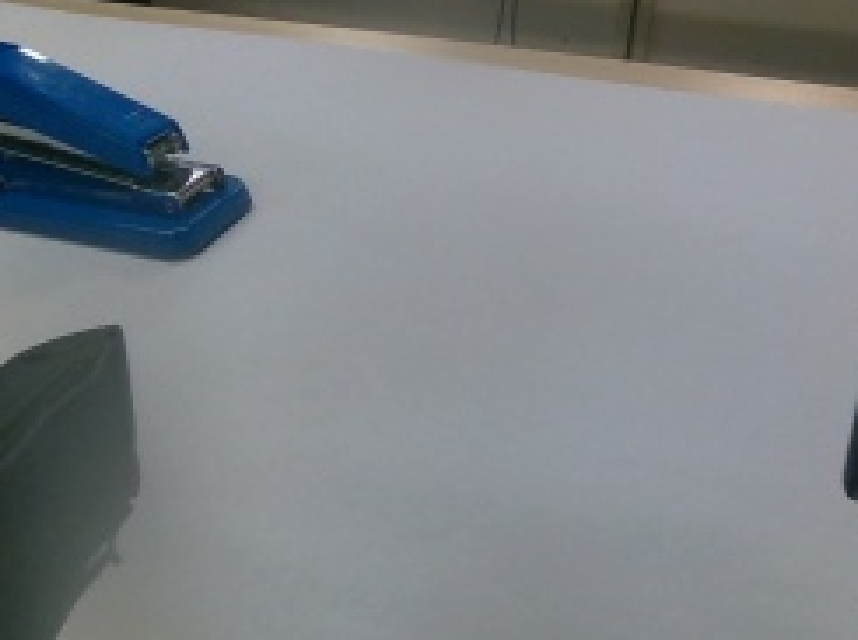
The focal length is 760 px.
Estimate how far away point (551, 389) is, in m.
0.211
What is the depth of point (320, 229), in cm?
28.2
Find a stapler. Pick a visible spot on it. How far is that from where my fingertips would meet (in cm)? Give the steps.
Where the fingertips would meet: at (479, 347), depth ≈ 11.2 cm
Stapler: at (61, 162), depth ≈ 27.7 cm
Ahead = object depth − fingertip depth = 27.7 − 11.2 = 16.5 cm
Right of the fingertips ≈ -14.0 cm
Down from the fingertips ≈ -5.8 cm
Distance = √(ahead² + right² + down²) = √(16.5² + (-14.0)² + (-5.8)²) = 22.4 cm
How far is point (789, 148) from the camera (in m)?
0.332
